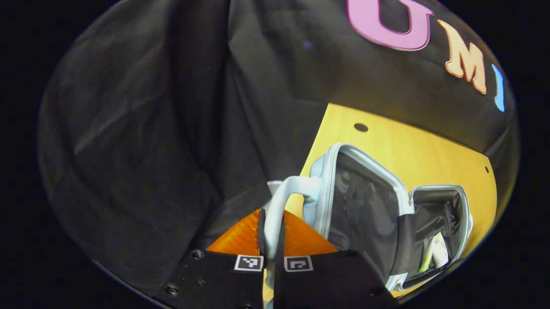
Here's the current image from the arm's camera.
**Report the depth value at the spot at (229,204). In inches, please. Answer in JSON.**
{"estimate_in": 30.5}

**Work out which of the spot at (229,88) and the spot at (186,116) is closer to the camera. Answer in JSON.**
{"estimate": "spot at (186,116)"}

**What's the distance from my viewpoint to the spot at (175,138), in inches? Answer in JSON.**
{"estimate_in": 16.6}

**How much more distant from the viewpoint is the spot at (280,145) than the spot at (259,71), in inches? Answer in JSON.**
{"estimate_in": 11.6}

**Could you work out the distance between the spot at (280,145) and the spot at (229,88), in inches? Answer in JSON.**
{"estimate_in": 16.7}

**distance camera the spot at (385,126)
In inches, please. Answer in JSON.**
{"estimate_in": 18.8}

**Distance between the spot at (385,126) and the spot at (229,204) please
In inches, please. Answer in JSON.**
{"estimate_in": 31.4}

